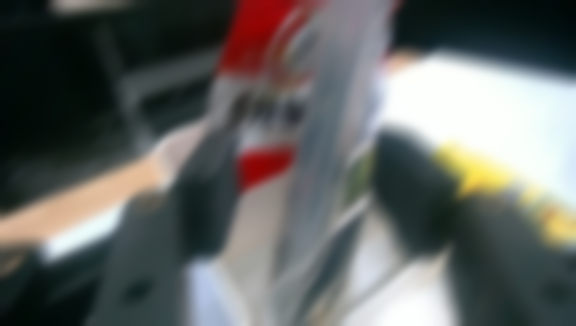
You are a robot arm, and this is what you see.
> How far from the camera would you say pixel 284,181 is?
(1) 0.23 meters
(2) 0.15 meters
(1)
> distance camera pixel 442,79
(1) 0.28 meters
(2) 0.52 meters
(2)
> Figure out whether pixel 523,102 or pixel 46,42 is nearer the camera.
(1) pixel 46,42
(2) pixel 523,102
(2)
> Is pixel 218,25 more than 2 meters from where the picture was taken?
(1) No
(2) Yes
(1)
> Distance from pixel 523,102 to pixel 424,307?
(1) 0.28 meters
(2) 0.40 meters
(2)
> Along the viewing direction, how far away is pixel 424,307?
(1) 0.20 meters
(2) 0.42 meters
(1)
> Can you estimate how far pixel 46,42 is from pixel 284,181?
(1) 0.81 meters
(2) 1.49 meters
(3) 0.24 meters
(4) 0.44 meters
(2)
